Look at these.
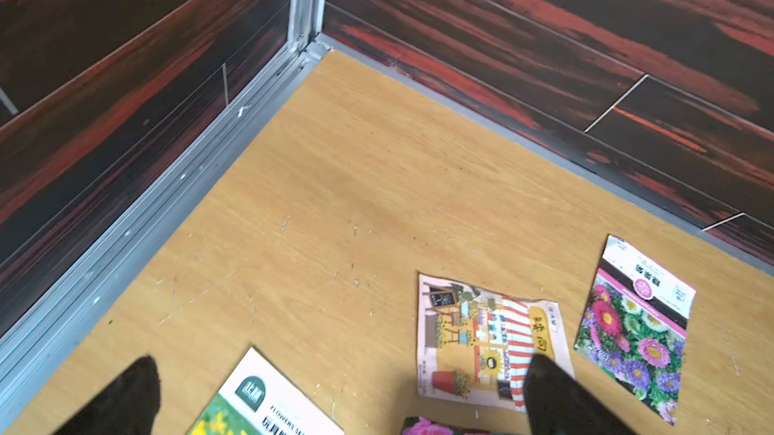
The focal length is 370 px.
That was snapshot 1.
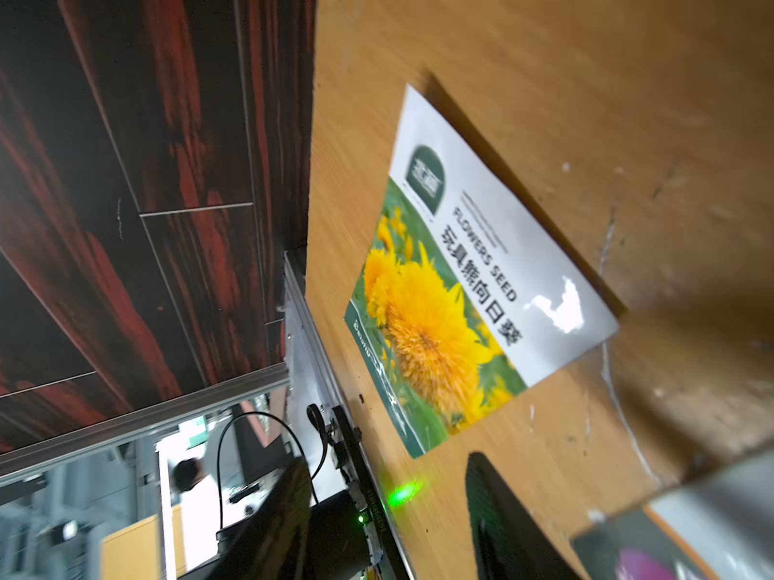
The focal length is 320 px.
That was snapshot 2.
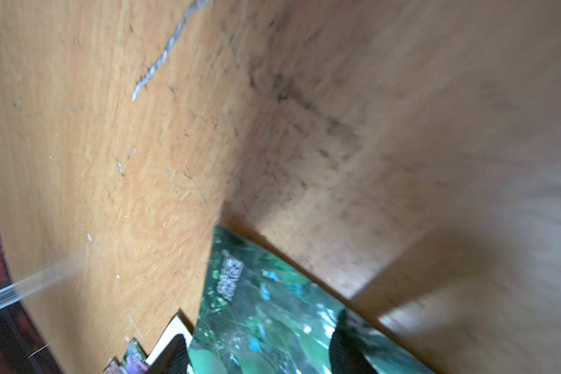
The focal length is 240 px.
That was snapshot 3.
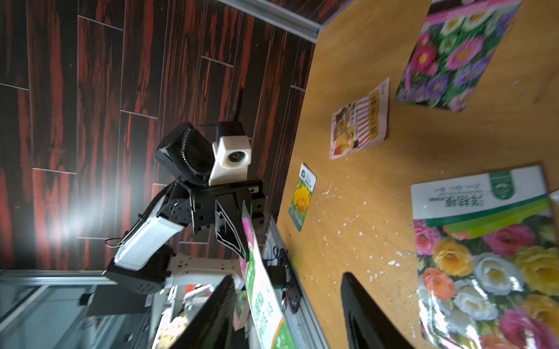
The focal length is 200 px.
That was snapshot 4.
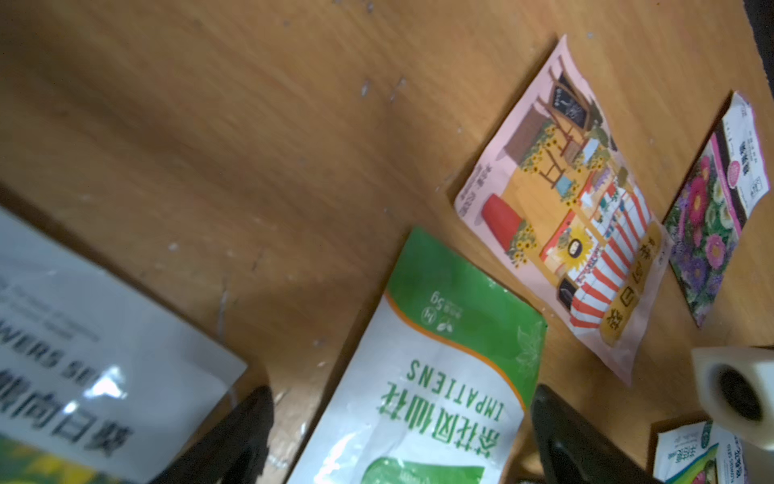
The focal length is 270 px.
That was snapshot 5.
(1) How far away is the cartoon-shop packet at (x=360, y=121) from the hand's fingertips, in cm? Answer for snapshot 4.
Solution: 37.6
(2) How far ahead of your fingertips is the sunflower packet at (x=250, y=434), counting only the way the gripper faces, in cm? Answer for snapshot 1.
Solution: 12.9
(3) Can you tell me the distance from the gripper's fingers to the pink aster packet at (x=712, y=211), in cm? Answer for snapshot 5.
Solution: 32.6
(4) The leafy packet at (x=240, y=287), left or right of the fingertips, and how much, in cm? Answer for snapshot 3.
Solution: left by 0.7
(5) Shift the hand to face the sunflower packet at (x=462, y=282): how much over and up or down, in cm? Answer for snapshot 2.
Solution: right by 3.4, up by 2.9
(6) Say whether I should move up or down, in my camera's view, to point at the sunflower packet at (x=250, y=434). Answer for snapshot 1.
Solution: down
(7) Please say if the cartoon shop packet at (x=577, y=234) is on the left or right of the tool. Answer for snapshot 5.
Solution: right
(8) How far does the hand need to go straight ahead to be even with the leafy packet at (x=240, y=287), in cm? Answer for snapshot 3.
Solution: 2.6
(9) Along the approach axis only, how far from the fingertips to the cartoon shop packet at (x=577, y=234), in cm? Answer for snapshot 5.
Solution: 8.9
